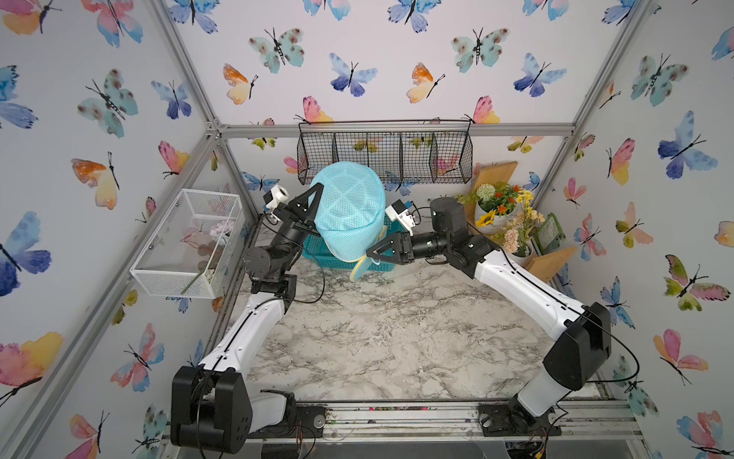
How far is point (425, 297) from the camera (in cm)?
99.3
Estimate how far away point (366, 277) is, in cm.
104.2
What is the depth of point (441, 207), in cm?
59.5
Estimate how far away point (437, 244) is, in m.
0.641
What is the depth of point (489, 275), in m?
0.544
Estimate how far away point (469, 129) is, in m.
0.934
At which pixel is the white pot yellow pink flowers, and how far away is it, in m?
(515, 235), 0.870 m
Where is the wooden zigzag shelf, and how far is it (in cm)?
(500, 174), 99.9 cm
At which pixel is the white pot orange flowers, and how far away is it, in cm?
(494, 204), 99.2 cm
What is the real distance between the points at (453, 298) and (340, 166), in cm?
62.0
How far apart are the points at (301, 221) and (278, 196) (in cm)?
8.5
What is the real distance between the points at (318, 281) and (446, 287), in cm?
45.6
